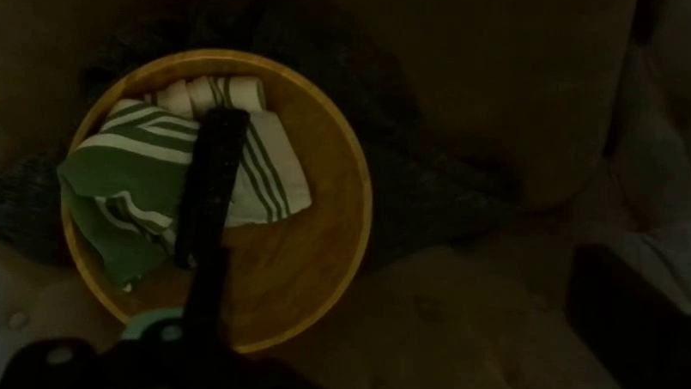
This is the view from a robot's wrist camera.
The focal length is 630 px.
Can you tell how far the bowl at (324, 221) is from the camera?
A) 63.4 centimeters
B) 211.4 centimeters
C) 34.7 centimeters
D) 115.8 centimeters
A) 63.4 centimeters
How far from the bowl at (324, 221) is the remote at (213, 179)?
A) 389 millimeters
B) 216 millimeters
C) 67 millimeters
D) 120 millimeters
D) 120 millimeters
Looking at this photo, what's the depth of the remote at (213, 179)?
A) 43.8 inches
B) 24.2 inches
B) 24.2 inches
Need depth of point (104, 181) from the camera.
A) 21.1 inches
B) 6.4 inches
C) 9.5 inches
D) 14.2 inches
A) 21.1 inches
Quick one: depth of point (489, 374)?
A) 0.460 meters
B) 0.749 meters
B) 0.749 meters
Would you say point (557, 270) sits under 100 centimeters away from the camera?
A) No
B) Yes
B) Yes
